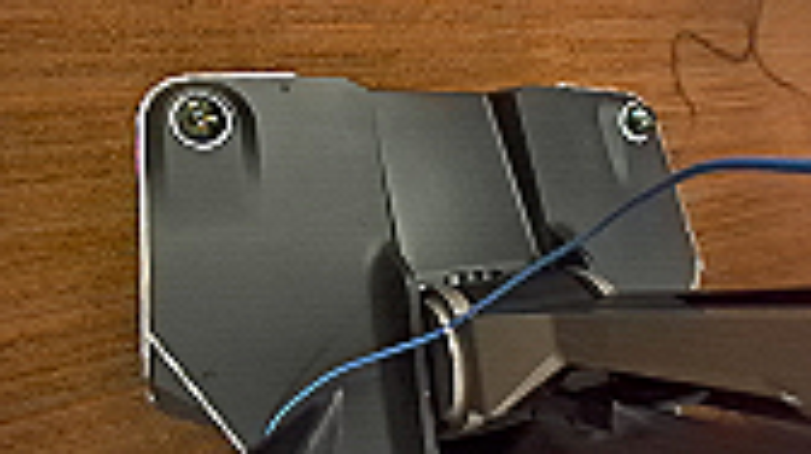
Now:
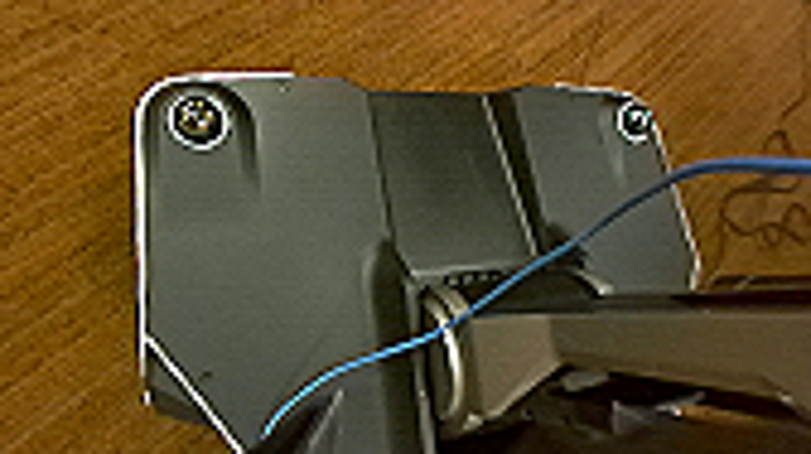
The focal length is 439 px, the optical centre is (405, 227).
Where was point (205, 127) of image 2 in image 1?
[205, 127]
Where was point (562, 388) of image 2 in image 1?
[564, 388]
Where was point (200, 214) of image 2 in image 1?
[202, 214]
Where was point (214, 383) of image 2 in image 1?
[217, 384]
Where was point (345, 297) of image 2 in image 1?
[346, 296]
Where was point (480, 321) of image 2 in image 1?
[483, 321]
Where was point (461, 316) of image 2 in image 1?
[464, 316]
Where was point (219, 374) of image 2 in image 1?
[222, 374]
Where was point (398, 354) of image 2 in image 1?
[398, 354]
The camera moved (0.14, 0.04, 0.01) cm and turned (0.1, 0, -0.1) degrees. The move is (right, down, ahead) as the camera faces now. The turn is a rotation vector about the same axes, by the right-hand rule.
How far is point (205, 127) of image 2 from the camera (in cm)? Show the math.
In image 1: (205, 127)
Lens distortion: small
With the camera's turn undone = (205, 127) rotated by (-0.1, 0, 0.1) degrees = (205, 127)
Shift in x = 205 - 205 = 0 px, too small to triangulate
Estimated depth ≈ 39.8 cm
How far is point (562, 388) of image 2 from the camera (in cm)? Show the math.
In image 1: (564, 388)
Lens distortion: small
With the camera's turn undone = (564, 388) rotated by (-0.1, 0, 0.1) degrees = (564, 389)
Shift in x = 564 - 562 = 2 px, too small to triangulate
Estimated depth ≈ 29.7 cm
